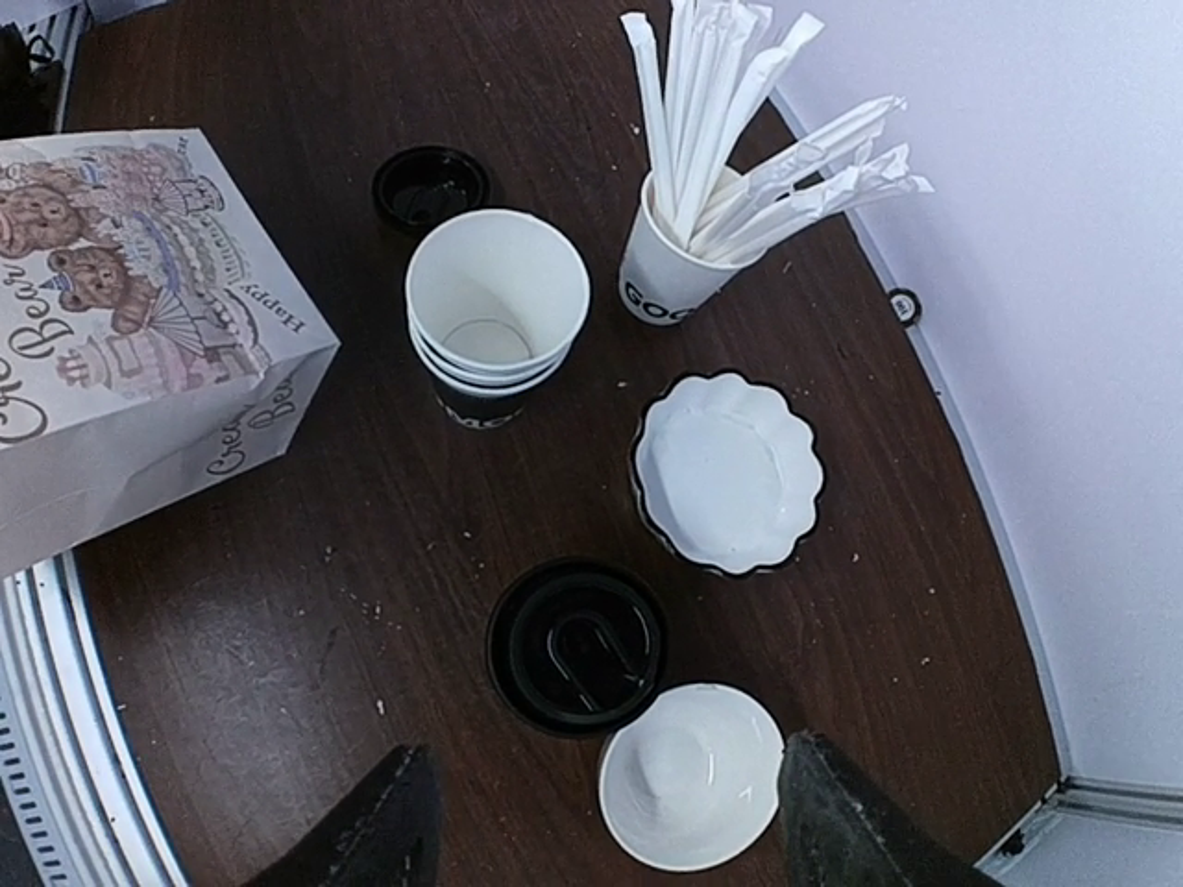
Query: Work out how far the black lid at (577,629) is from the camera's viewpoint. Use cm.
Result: 27.6cm.
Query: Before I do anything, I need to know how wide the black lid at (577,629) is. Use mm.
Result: 81mm.
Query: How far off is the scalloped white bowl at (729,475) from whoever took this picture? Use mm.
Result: 439mm.
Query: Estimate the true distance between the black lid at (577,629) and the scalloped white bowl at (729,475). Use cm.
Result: 20.1cm.
